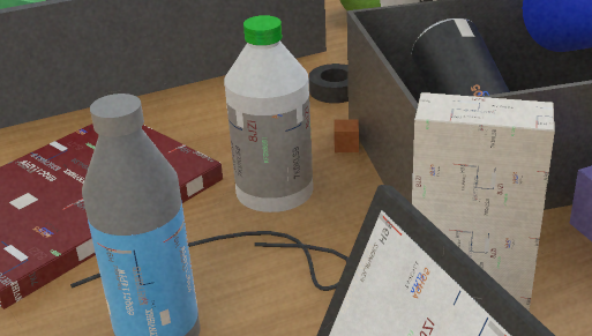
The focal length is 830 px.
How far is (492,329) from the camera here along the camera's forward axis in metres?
0.316

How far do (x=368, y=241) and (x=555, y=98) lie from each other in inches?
12.99

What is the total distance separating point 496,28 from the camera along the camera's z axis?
0.831 m

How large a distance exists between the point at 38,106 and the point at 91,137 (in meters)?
0.101

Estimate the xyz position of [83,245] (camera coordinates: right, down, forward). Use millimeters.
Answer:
(-169, 62, 679)

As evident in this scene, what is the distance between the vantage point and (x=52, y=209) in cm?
71.8

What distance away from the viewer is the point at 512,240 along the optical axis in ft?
1.854

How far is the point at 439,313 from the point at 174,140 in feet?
1.647

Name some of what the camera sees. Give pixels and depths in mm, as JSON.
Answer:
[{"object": "bottle", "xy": [139, 236], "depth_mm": 528}, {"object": "cup", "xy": [586, 6], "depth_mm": 722}]

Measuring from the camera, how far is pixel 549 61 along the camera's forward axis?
0.867 meters

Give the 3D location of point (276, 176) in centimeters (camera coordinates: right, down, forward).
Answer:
(-1.6, 0.7, 70.9)

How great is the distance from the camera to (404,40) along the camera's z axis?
2.681 feet

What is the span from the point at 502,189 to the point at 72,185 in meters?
0.390

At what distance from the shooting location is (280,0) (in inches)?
36.95

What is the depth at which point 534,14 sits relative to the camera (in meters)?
0.799
